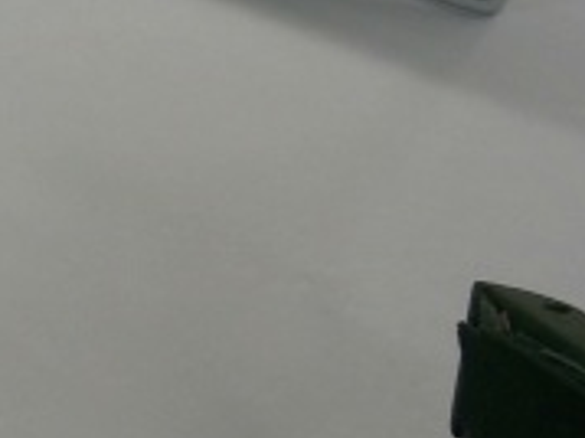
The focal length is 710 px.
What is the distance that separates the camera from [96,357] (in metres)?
0.173

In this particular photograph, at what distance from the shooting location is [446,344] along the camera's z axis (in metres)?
0.196

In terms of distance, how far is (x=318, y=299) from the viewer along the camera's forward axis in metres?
0.197

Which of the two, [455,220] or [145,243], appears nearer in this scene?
[145,243]

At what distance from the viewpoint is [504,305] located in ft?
0.319

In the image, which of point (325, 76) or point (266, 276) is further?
point (325, 76)

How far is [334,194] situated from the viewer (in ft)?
0.723

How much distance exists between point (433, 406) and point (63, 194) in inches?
4.57

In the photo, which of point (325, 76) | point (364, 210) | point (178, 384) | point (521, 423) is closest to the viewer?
point (521, 423)

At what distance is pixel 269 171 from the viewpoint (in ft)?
0.727

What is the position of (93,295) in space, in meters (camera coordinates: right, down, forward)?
(-0.053, 0.020, 0.184)

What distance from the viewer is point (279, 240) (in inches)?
8.14

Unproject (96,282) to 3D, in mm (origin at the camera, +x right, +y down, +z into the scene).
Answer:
(-53, 17, 187)

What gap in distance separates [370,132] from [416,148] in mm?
15

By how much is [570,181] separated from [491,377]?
0.159 meters

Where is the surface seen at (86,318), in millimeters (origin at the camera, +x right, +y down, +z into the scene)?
(-54, 26, 179)

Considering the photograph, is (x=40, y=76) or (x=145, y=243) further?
(x=40, y=76)

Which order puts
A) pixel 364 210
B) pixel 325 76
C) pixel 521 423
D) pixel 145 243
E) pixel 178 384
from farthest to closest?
pixel 325 76 → pixel 364 210 → pixel 145 243 → pixel 178 384 → pixel 521 423

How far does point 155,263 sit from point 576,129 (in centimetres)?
14.5

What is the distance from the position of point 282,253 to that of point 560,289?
0.076 m

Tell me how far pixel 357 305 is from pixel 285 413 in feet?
0.126

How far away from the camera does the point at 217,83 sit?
9.50 inches

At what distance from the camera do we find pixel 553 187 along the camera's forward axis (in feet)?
0.779
